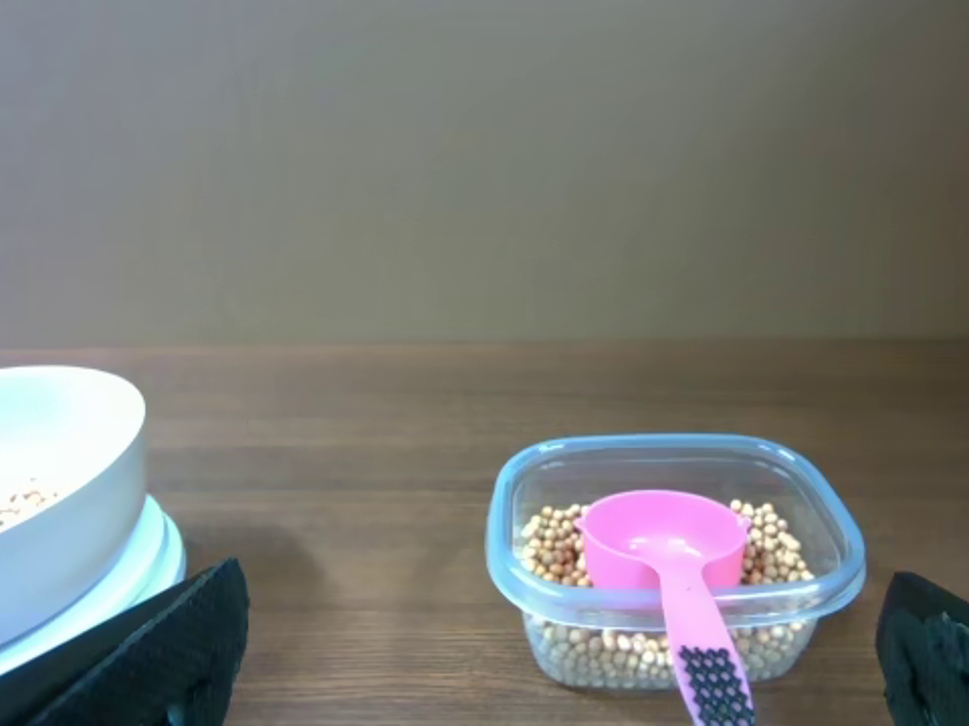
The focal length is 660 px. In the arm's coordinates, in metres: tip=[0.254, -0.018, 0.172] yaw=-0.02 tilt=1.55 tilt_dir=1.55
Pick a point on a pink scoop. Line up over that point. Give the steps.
Pink scoop: pixel (663, 535)
Where the gripper would land: below the image
Gap right in the image ≈ 0.049 m
Gap up in the image ≈ 0.182 m
Image right, in the arm's axes = (cos(yaw), sin(yaw)) = (cos(-0.02), sin(-0.02)) = (1.000, -0.020)
Image up, in the arm's axes = (-sin(yaw), cos(yaw)) = (0.020, 1.000)
Move = gap right · image right + gap up · image up = 0.049 · (1.000, -0.020) + 0.182 · (0.020, 1.000) = (0.053, 0.181) m
Goal = tip + move = (0.254, -0.018) + (0.053, 0.181) = (0.307, 0.163) m
Distance to move = √(0.053² + 0.181²) = 0.189 m
Lined up to begin with (within 0.02 m)? 0.189 ≥ 0.02, so no
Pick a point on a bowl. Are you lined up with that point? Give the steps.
Bowl: pixel (35, 426)
Where the gripper would land: below the image
Gap right in the image ≈ -0.282 m
Gap up in the image ≈ 0.225 m
Image right, in the arm's axes = (cos(yaw), sin(yaw)) = (cos(-0.02), sin(-0.02)) = (1.000, -0.020)
Image up, in the arm's axes = (-sin(yaw), cos(yaw)) = (0.020, 1.000)
Move = gap right · image right + gap up · image up = -0.282 · (1.000, -0.020) + 0.225 · (0.020, 1.000) = (-0.277, 0.231) m
Goal = tip + move = (0.254, -0.018) + (-0.277, 0.231) = (-0.023, 0.213) m
Distance to move = √((-0.277)² + 0.231²) = 0.361 m
Lined up (within 0.02 m)? 0.361 ≥ 0.02, so no
